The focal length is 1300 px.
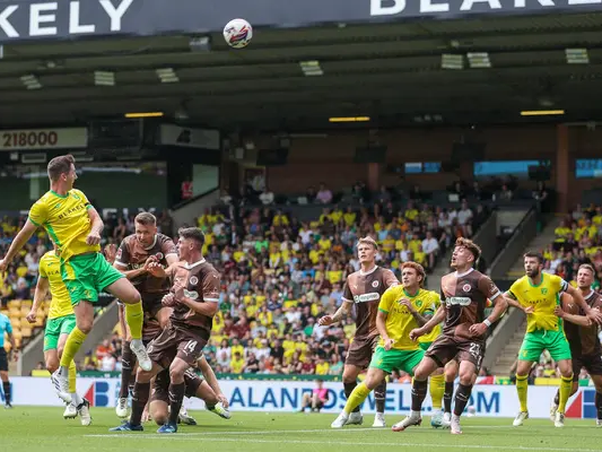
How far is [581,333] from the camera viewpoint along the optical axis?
19.4 meters

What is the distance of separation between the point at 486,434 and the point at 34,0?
1733cm

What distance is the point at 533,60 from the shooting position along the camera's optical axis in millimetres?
31307

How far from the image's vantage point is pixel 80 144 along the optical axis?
43.2 m

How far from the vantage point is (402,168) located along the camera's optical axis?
42191 millimetres

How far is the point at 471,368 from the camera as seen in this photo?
1529 centimetres

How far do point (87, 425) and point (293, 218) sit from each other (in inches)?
975

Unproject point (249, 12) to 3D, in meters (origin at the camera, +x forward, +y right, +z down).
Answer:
(27.37, -1.09, -4.48)

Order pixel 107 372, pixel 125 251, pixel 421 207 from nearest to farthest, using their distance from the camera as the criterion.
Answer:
pixel 125 251
pixel 107 372
pixel 421 207

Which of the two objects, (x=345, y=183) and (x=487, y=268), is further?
(x=345, y=183)

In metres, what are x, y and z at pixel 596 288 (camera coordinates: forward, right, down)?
(31.24, 7.09, 1.50)

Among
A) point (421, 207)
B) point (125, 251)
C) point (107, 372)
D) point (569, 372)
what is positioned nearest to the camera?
point (125, 251)

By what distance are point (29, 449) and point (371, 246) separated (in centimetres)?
687

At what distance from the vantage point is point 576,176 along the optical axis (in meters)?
40.0

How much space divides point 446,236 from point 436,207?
1752 millimetres

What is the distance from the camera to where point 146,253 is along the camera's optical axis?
52.0 ft

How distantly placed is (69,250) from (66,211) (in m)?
0.42

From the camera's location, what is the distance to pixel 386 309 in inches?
651

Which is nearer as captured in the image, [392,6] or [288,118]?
[392,6]

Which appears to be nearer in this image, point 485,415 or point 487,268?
point 485,415

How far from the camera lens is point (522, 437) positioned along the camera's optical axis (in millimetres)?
14932

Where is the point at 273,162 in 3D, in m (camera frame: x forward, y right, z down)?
(43.31, -0.90, -2.13)

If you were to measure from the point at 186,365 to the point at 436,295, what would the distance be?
4.42 metres
